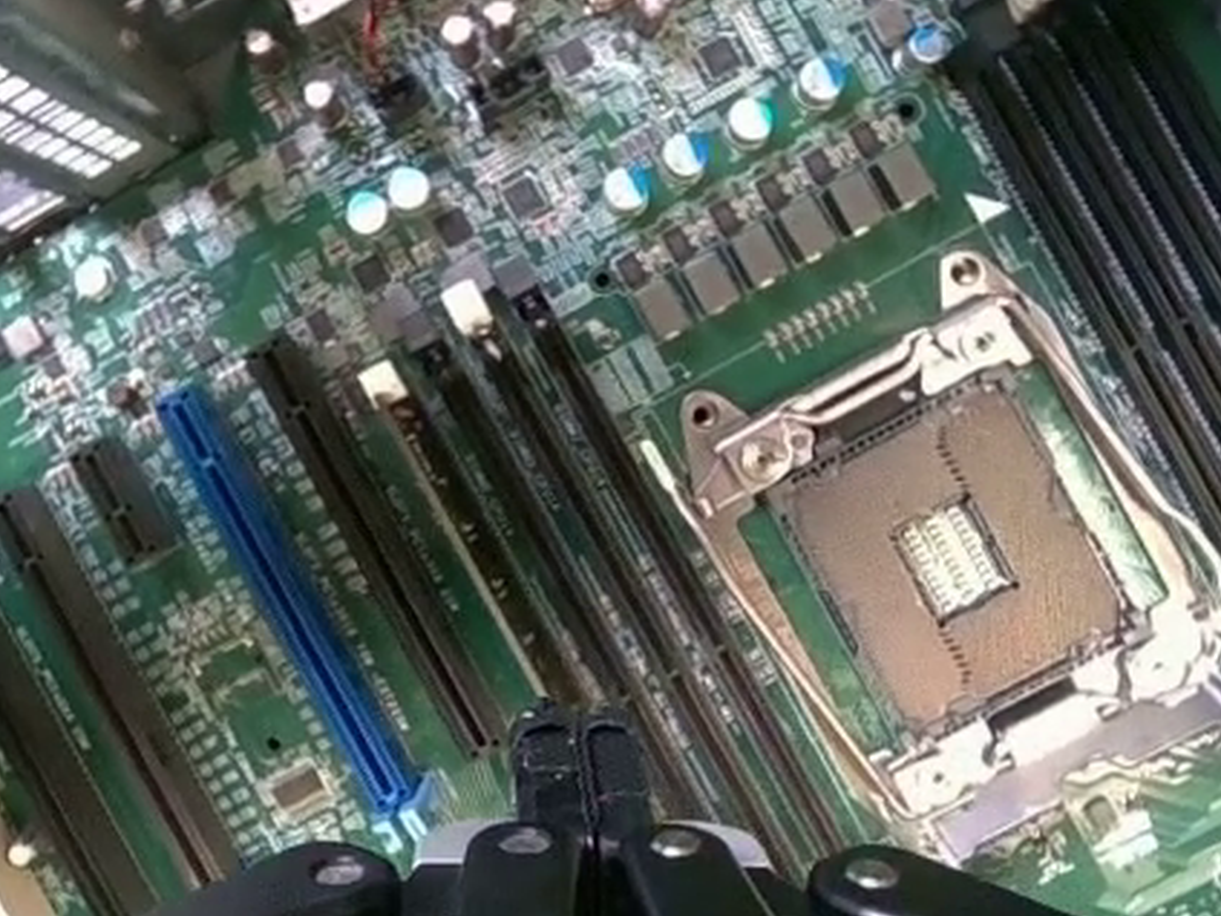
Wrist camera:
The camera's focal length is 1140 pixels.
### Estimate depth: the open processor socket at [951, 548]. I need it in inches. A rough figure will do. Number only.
9

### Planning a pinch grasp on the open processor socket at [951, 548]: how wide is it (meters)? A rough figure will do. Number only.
0.08

